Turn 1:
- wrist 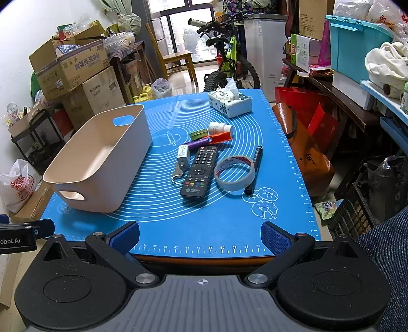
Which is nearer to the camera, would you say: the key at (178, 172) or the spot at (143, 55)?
key at (178, 172)
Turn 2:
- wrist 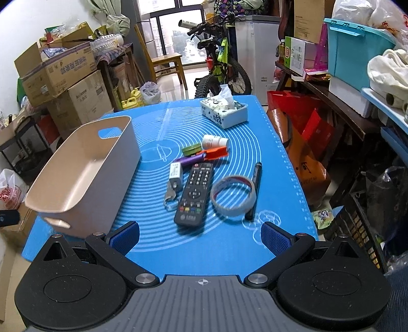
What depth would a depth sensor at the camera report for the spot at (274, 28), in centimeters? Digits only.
102.5
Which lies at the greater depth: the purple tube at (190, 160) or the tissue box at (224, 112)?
tissue box
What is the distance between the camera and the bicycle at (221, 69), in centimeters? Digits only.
102.2
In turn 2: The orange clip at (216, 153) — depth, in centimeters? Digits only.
43.2
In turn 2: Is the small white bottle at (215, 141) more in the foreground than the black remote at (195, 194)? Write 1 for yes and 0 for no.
0
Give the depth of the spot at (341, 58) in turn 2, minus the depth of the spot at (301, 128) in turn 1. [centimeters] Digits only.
-27.2
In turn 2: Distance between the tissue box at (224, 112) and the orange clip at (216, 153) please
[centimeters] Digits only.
15.5
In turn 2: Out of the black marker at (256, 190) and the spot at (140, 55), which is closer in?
black marker at (256, 190)
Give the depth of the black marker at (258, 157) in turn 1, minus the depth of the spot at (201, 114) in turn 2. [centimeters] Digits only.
-21.3
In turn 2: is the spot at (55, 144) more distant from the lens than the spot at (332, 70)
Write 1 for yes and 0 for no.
1
